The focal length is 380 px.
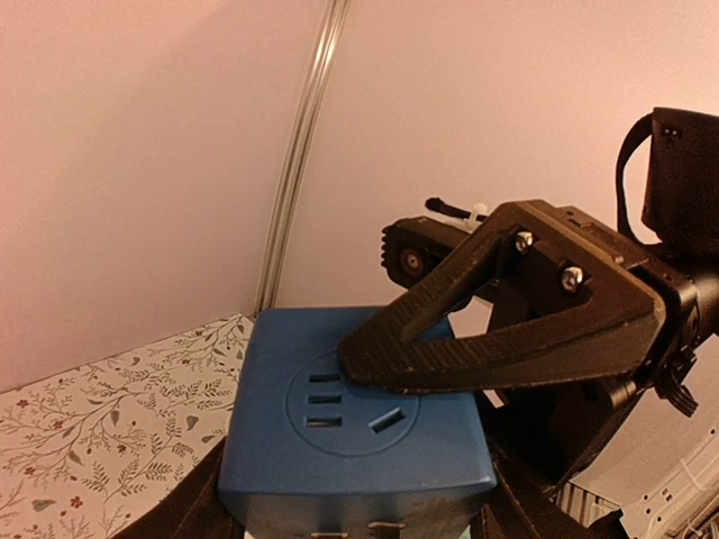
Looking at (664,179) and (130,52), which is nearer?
(664,179)

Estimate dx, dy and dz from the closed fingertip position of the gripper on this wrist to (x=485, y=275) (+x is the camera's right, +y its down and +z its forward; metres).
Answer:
(0.037, -0.049, 0.015)

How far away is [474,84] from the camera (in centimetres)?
54.6

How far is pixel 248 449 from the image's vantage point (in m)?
0.074

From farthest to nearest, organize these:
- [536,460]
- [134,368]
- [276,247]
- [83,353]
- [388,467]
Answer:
[276,247], [134,368], [83,353], [536,460], [388,467]

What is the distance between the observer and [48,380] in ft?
1.486

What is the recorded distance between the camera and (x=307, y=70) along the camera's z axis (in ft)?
2.197

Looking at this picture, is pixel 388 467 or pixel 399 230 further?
pixel 399 230

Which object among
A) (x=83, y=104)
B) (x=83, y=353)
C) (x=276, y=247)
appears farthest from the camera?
(x=276, y=247)

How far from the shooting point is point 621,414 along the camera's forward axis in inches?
3.94

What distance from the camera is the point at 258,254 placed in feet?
2.603

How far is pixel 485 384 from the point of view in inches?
3.11

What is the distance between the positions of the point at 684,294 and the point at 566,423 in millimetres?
61

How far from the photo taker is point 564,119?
48.3 cm

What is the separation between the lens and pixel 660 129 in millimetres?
127

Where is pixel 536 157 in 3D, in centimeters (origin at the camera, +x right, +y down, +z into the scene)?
(27.1, -15.9, 51.9)

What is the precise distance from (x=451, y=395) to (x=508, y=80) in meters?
0.576

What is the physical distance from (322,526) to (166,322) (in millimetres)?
667

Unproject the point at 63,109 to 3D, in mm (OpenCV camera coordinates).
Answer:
(-360, -190, 351)

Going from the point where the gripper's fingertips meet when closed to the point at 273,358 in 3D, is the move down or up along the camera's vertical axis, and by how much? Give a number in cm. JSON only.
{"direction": "up", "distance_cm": 2.8}

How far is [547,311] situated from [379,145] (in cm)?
60.0

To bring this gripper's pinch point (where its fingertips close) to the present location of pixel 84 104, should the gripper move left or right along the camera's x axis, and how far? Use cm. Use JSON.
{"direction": "left", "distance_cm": 34.3}

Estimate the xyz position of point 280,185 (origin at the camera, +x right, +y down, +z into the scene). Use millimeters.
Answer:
(-153, -157, 755)

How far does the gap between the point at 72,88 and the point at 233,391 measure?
513 millimetres

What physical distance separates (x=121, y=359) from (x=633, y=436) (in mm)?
880

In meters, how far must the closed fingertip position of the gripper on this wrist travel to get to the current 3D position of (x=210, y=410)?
0.529

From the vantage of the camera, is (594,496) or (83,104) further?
(594,496)
